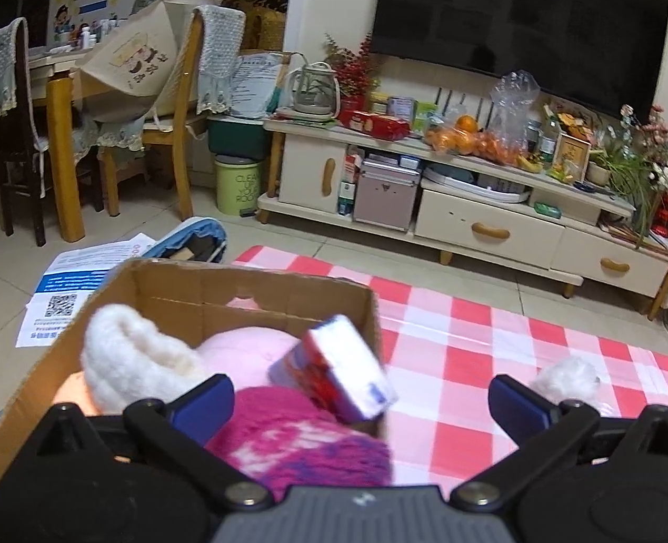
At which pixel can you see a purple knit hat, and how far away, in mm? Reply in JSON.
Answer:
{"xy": [302, 443], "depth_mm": 126}

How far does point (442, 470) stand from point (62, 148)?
55.81 inches

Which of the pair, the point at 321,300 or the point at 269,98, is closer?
the point at 321,300

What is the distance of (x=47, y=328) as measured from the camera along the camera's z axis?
44.0 cm

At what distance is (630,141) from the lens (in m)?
1.09

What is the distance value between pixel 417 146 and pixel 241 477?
124.7 centimetres

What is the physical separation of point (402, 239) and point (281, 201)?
1.516 ft

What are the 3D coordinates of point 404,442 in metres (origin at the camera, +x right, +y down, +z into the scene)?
(0.053, 0.132, 0.281)

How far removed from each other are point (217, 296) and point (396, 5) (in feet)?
4.39

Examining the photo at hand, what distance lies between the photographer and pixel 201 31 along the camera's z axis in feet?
3.47

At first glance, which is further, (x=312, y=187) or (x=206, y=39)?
(x=312, y=187)

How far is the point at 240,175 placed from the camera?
1442mm

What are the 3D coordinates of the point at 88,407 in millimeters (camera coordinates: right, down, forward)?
(-140, 74, 180)

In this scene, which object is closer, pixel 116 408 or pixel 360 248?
pixel 116 408

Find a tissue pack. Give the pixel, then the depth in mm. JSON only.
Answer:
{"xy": [344, 369], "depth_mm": 168}

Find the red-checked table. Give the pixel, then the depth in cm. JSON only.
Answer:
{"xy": [497, 338], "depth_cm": 40.1}

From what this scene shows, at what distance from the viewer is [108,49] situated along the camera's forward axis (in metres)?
0.93

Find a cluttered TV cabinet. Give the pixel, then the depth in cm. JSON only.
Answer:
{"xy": [470, 211], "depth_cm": 121.5}

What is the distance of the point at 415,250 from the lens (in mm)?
1407

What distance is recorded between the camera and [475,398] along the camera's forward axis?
32.4cm

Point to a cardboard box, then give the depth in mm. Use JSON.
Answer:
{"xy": [271, 294], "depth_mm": 296}

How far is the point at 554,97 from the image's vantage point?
118.0 cm
